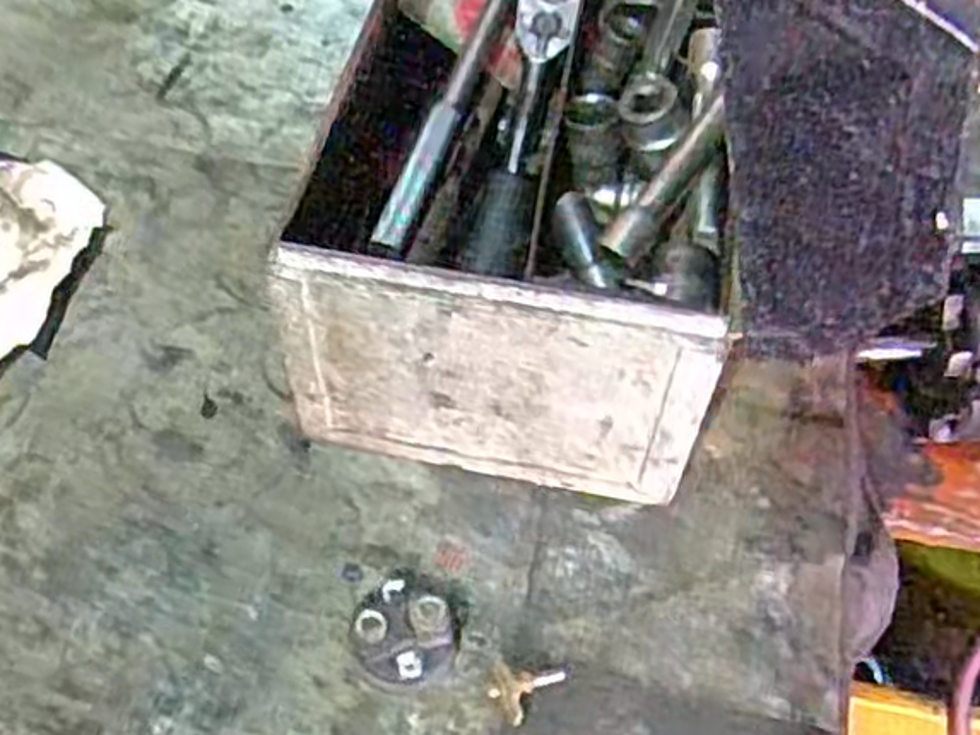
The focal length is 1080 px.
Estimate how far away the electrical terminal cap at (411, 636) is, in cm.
47.4
